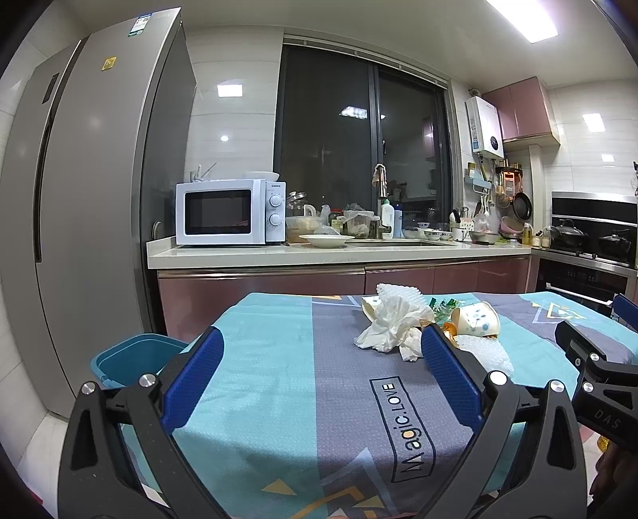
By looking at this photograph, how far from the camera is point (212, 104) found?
3.509 feet

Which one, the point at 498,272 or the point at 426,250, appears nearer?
the point at 426,250

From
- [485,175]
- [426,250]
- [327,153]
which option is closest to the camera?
[426,250]

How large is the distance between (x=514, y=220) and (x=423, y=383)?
236.2 centimetres

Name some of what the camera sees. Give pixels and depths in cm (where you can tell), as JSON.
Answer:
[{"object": "blue bin", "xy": [131, 359], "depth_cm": 36.8}, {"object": "refrigerator", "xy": [91, 199]}, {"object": "counter", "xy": [319, 251], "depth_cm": 79.3}, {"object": "microwave", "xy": [231, 212], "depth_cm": 84.6}]

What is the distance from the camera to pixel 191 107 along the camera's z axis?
1.004 m

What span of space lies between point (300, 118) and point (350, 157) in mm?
408

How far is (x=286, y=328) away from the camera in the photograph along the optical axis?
395mm

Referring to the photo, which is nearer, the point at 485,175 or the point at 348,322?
the point at 348,322

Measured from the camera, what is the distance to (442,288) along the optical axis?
38.15 inches

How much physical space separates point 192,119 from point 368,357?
138.8 cm

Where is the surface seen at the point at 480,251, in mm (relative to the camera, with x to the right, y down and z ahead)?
(798, -46, 1084)

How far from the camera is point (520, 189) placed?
1755mm

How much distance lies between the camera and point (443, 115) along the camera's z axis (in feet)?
5.723

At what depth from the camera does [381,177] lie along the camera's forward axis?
3.824 ft

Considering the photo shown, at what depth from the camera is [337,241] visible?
35.99 inches

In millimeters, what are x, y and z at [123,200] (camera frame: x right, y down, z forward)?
(-574, -173, 527)

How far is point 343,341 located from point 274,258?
17.48 inches
